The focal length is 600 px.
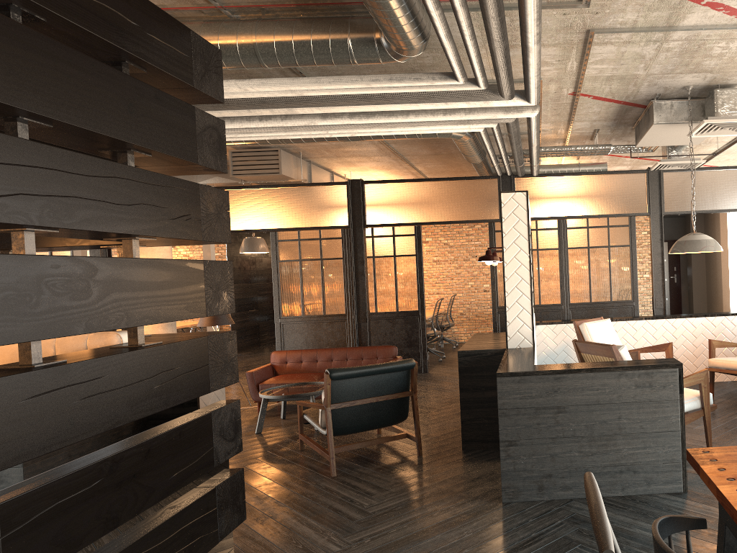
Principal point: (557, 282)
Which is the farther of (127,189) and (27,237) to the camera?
(127,189)

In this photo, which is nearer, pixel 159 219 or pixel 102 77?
pixel 102 77

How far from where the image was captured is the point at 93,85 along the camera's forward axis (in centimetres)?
232

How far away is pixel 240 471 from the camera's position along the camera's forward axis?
3.32m

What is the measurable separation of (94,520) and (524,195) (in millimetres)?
3434

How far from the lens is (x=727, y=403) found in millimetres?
6155

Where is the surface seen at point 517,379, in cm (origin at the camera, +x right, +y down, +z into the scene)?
(-26, 61, 376)

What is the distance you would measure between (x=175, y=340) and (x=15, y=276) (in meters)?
0.95

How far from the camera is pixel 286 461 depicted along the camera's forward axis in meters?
4.85

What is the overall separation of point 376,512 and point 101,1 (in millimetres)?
2957

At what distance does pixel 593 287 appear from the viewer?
9039 mm

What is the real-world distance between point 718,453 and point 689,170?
6.35 meters

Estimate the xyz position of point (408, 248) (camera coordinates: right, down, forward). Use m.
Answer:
(-2.24, -0.51, 8.93)

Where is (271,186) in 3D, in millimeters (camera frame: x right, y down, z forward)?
(-3730, -1252, 7781)

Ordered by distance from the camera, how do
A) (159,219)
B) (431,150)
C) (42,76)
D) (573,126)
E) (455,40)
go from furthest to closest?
1. (431,150)
2. (573,126)
3. (455,40)
4. (159,219)
5. (42,76)

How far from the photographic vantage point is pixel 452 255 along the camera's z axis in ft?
41.5

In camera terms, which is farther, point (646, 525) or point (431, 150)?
point (431, 150)

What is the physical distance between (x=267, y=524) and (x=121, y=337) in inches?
57.4

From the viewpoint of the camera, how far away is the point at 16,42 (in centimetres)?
198

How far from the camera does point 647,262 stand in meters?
12.8

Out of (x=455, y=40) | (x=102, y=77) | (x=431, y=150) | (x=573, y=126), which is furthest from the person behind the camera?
(x=431, y=150)

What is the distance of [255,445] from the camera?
5.38 meters

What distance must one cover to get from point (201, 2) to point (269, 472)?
10.8ft
